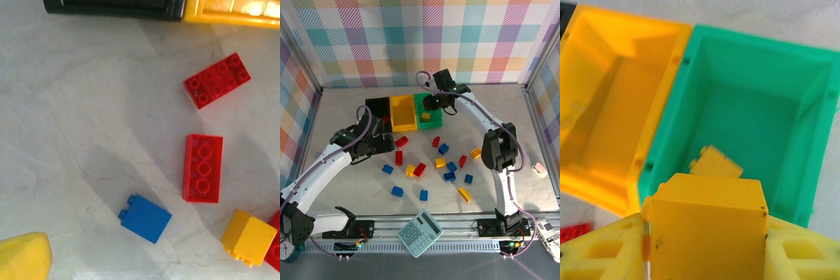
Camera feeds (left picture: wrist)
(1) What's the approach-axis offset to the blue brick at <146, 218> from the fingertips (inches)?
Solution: 4.9
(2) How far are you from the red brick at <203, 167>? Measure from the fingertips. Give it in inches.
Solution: 6.5
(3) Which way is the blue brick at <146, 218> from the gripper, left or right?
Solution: left
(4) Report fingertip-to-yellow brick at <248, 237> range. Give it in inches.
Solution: 7.0
